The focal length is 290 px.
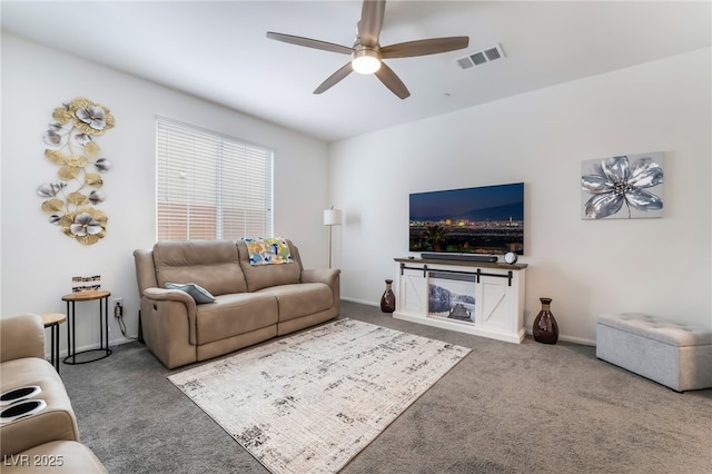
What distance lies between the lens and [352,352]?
112 inches

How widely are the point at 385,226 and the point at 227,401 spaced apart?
10.8ft

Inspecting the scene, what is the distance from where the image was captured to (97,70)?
2941mm

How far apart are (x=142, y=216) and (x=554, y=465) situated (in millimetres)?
4029

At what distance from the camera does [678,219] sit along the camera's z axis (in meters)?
2.70

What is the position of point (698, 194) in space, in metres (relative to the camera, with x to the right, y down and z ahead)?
(3.05, -0.38, 2.63)

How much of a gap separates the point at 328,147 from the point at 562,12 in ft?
12.8

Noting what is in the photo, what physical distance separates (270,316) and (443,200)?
2649 mm

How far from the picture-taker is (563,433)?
5.56 feet

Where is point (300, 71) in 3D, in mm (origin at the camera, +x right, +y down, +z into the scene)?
(-565, -1695, 3021)

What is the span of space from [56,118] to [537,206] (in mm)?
4976

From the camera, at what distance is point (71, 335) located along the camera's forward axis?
9.17ft

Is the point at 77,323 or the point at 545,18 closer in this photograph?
the point at 545,18

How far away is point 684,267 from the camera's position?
268 centimetres

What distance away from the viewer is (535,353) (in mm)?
2877

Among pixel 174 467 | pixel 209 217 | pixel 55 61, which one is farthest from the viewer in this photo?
pixel 209 217

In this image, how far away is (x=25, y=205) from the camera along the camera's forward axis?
101 inches

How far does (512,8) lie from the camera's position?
215 centimetres

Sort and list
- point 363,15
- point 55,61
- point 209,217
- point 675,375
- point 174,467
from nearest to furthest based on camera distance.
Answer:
1. point 174,467
2. point 363,15
3. point 675,375
4. point 55,61
5. point 209,217

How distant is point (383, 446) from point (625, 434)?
1.40 meters

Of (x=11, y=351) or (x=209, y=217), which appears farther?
(x=209, y=217)

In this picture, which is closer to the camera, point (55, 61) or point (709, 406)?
point (709, 406)

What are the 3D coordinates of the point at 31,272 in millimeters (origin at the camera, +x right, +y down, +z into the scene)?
(-2859, 309, 2596)
